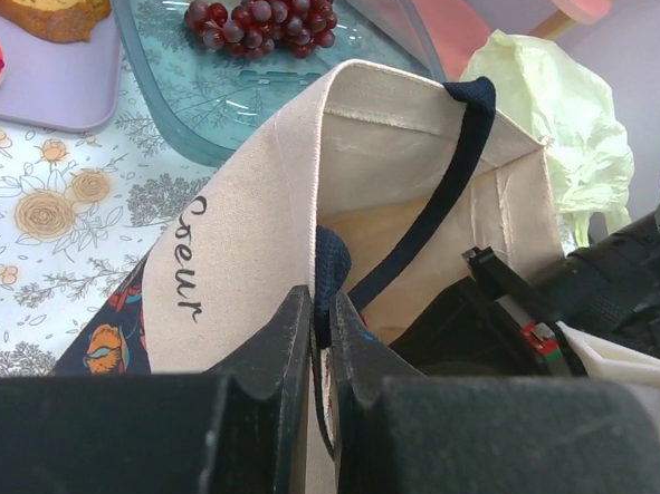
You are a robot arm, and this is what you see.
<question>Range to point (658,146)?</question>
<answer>68.7cm</answer>
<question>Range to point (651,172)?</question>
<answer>70.8cm</answer>
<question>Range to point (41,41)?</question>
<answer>36.2cm</answer>
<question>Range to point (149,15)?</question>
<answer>42.7cm</answer>
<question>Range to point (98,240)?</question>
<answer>34.6cm</answer>
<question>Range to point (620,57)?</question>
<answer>67.8cm</answer>
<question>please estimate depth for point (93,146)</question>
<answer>36.4cm</answer>
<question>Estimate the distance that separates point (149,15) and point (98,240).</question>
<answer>23.9cm</answer>
